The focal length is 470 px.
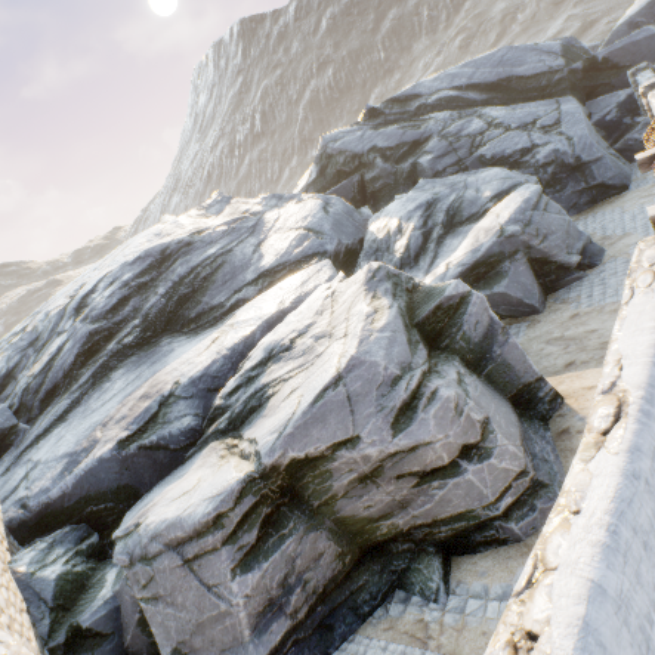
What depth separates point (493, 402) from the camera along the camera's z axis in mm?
7424

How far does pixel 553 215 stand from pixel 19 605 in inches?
564

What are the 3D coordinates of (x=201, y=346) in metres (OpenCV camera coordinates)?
(-3.27, 0.46, 11.99)

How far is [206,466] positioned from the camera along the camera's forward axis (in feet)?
26.8

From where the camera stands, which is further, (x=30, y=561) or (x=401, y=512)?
(x=30, y=561)

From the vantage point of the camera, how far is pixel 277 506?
6.75 metres

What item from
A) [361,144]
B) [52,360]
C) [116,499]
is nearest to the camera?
[116,499]

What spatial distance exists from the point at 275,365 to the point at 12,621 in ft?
17.2

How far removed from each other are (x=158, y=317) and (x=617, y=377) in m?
13.4

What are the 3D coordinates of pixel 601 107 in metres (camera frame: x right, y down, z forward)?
(11.06, -9.07, 19.80)

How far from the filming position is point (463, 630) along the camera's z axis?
6059 mm

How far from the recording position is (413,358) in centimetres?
702

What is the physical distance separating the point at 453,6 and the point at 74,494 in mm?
90632

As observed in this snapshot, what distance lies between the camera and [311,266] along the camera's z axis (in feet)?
44.0

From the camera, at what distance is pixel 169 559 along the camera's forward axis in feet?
22.3

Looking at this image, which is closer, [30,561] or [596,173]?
[30,561]

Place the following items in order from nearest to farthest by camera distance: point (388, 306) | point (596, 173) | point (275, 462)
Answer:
point (275, 462), point (388, 306), point (596, 173)

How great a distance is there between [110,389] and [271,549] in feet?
27.0

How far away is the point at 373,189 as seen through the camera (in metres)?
21.7

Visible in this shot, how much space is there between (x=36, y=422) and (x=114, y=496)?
5417 mm

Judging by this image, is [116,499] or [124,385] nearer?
[116,499]

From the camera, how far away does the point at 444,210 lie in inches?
593

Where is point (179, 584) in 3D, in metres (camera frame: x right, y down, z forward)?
(-2.07, 3.52, 6.69)
